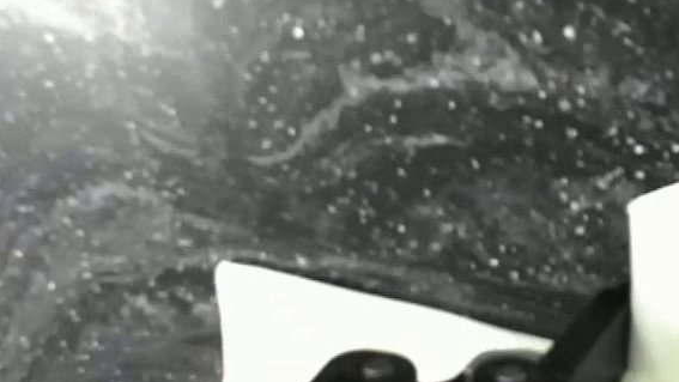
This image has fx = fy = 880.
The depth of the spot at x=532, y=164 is 6.1 inches.
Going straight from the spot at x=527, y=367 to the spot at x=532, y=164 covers 1.8 inches.
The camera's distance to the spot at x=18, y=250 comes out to 8.2 inches.
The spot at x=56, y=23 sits 7.2 inches from the camera.
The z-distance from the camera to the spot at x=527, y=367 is 4.9 inches.
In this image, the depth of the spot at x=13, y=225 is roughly 8.1 inches.
